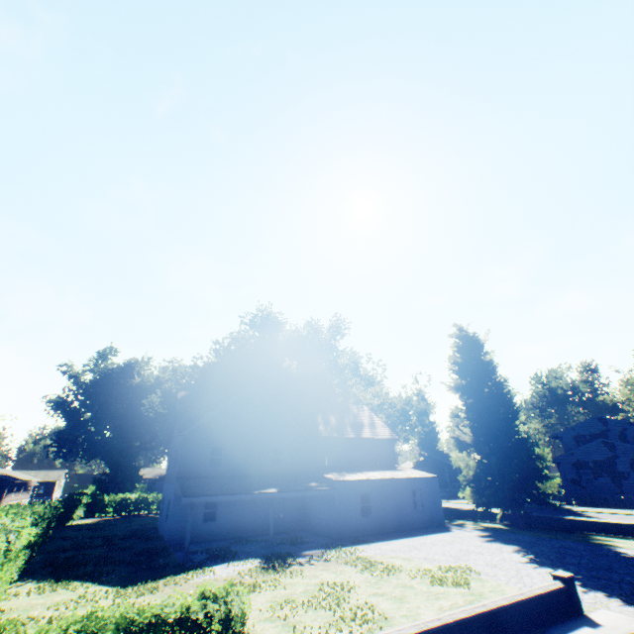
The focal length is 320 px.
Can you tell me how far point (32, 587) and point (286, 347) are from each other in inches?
1382

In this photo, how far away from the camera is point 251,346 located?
54.1 meters

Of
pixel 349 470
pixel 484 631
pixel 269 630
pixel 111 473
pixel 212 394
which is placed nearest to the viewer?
pixel 484 631

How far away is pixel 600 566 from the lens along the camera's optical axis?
1351 cm

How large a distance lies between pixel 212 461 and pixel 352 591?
15.9m

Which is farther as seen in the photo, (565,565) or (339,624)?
(565,565)

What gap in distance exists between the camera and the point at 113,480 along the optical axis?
57812 mm

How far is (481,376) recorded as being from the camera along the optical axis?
26891 millimetres

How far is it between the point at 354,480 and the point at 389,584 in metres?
11.5

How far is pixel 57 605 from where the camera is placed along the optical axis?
10883 millimetres

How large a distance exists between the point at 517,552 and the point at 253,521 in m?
17.1

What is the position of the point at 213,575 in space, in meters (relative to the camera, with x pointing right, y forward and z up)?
(-4.57, 13.98, -11.38)

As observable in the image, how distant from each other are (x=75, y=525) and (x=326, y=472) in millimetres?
26821

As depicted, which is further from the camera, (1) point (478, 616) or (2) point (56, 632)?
(1) point (478, 616)

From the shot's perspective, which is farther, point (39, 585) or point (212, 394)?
point (212, 394)

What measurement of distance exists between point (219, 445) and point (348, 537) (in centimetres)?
1139

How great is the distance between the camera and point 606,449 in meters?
35.8

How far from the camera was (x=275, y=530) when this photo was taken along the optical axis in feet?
79.5

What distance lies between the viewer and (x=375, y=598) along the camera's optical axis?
10.8 metres

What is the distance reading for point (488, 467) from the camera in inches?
949

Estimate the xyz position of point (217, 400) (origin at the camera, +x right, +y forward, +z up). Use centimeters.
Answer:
(-936, 2980, -787)

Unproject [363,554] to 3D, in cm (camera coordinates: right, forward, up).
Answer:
(243, 1673, -1252)

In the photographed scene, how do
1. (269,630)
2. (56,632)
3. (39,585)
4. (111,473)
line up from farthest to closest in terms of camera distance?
1. (111,473)
2. (39,585)
3. (269,630)
4. (56,632)
